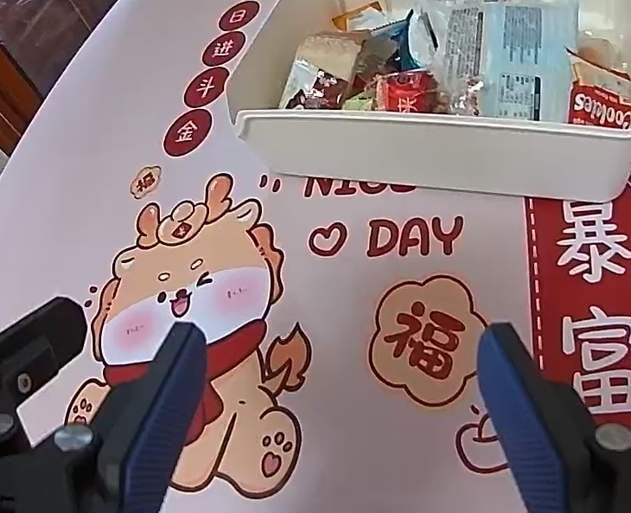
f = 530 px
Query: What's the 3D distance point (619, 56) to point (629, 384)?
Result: 10.4 in
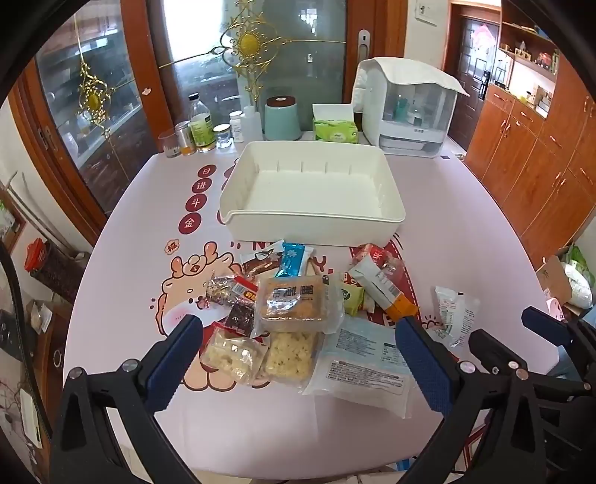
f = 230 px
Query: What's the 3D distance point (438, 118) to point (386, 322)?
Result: 23.3 in
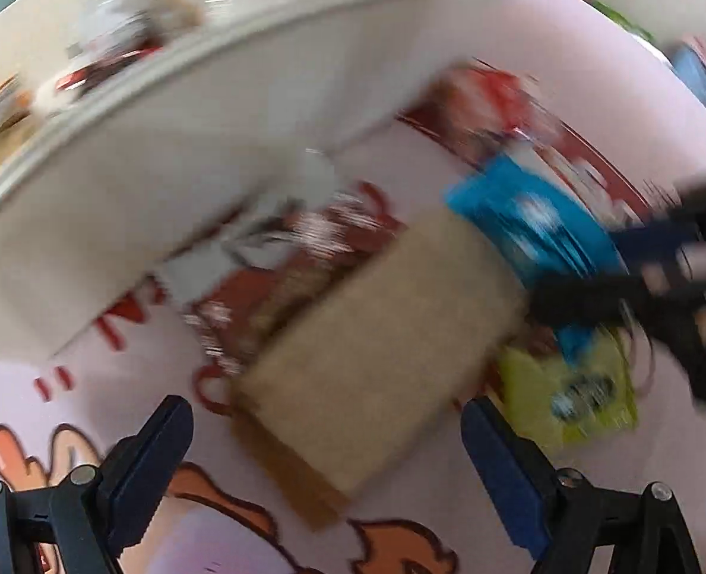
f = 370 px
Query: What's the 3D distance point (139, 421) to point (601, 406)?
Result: 7.1 in
